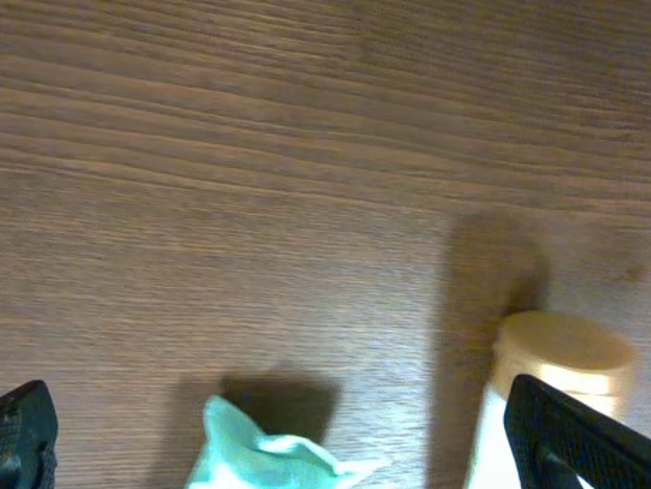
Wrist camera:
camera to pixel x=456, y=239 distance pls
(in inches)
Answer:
Approximately 7.9 inches.
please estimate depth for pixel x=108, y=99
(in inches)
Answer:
Approximately 5.9 inches.
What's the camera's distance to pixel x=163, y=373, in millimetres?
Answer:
Approximately 181 millimetres.
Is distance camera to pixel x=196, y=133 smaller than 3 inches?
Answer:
No.
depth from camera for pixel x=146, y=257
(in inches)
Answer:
Approximately 6.6 inches.
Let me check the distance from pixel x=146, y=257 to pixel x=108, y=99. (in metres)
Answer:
Approximately 0.058 metres.
